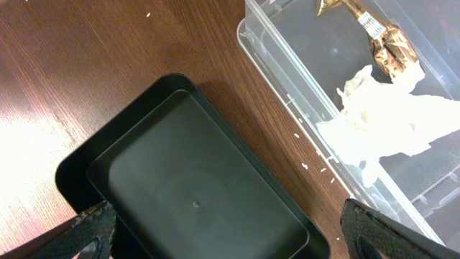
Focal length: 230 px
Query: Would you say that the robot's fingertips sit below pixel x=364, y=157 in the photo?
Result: Yes.
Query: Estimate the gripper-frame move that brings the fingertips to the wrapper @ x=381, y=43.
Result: You'd move 175 mm to the right, 45 mm up and 215 mm forward.
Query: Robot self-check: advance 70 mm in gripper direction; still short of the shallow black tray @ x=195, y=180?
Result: yes
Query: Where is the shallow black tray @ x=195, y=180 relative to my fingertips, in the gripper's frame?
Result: The fingertips will meet the shallow black tray @ x=195, y=180 after a gripper-frame move of 44 mm to the left, 114 mm down and 165 mm forward.
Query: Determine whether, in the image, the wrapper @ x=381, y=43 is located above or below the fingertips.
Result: In the image, the wrapper @ x=381, y=43 is above the fingertips.
